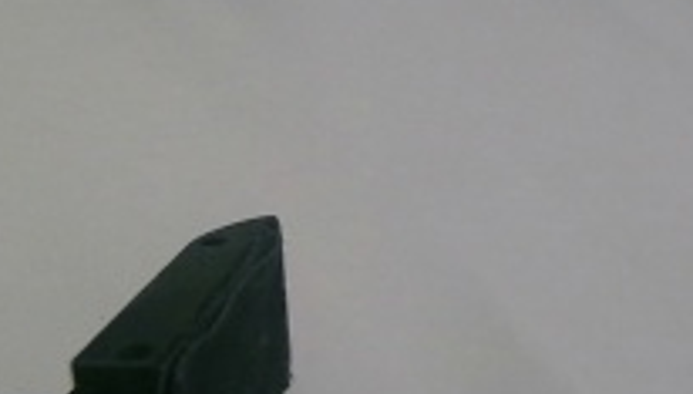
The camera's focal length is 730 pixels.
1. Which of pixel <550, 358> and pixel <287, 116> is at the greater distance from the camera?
Pixel <287, 116>
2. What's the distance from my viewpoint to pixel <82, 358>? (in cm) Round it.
7 cm
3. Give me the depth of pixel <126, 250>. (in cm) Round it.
18 cm
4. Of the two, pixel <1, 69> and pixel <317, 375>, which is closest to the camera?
Pixel <317, 375>
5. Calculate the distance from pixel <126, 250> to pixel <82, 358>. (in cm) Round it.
12 cm
